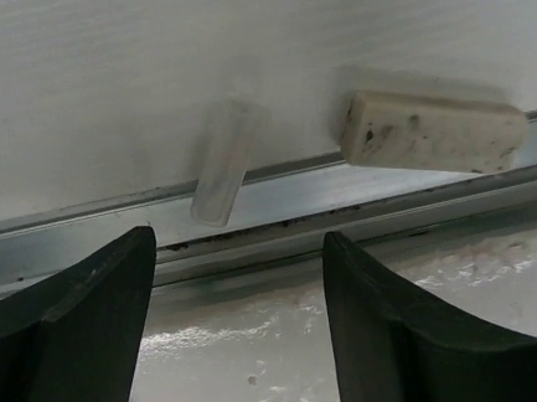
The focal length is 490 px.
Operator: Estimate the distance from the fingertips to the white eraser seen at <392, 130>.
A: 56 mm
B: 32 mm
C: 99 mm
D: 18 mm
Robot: A
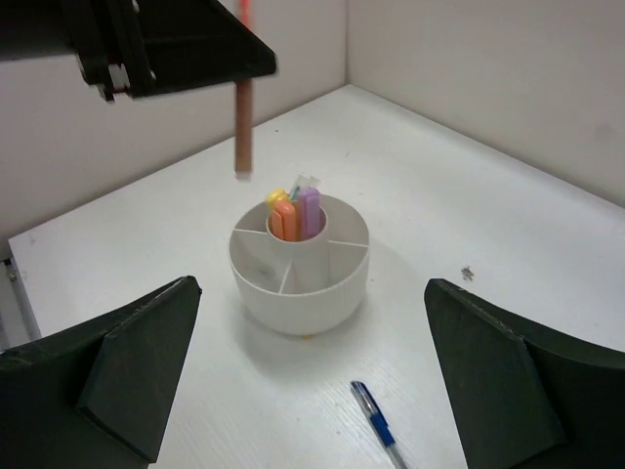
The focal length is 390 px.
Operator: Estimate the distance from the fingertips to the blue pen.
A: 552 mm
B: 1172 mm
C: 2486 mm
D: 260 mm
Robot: D
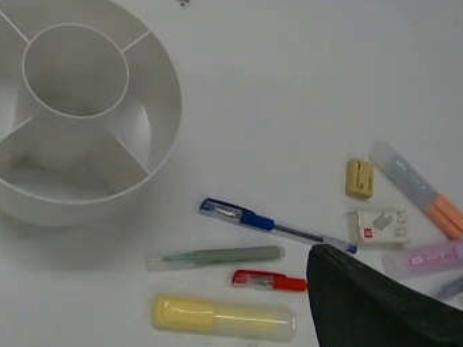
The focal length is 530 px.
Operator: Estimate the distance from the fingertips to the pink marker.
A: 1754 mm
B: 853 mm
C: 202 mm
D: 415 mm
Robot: D
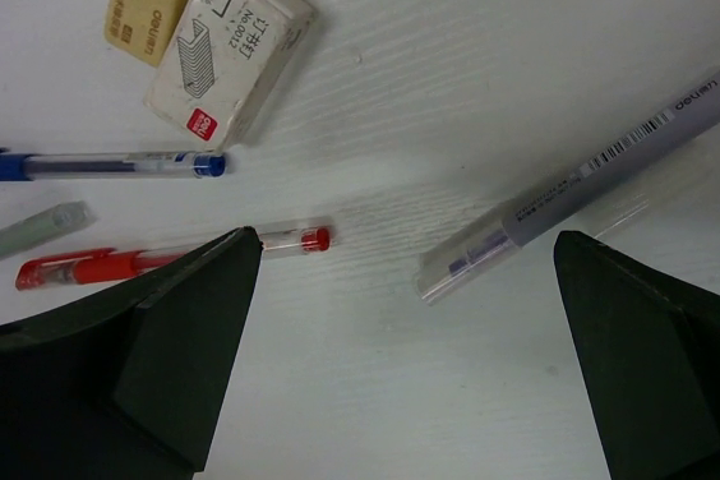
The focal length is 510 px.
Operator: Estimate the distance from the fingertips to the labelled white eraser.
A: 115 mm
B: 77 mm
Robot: B
